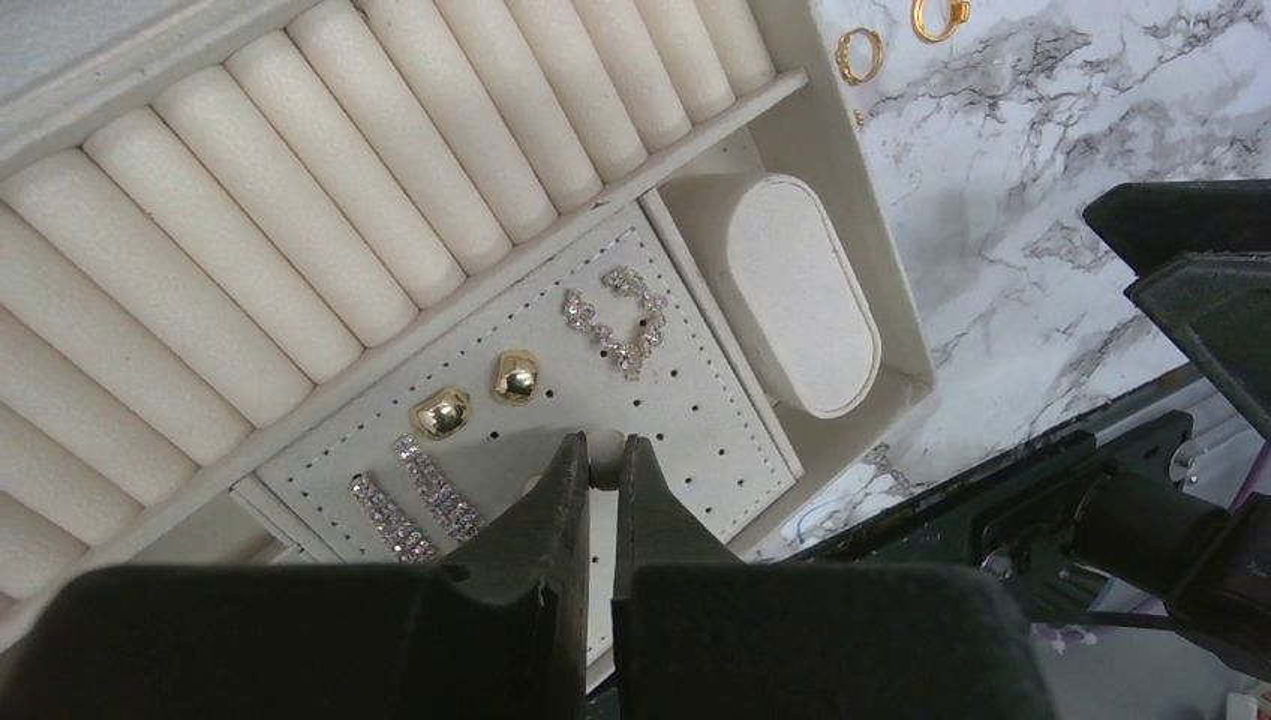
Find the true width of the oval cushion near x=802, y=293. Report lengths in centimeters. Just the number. 3.5
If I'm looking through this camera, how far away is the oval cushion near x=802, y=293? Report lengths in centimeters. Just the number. 16.5
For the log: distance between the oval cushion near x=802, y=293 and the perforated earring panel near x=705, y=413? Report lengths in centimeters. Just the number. 4.0
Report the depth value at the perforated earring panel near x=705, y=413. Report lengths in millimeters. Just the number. 171
